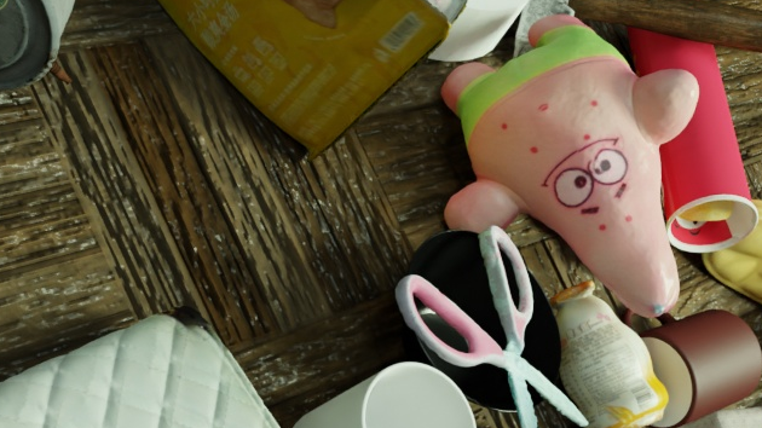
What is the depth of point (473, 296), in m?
0.682
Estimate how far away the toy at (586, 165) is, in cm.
75.7
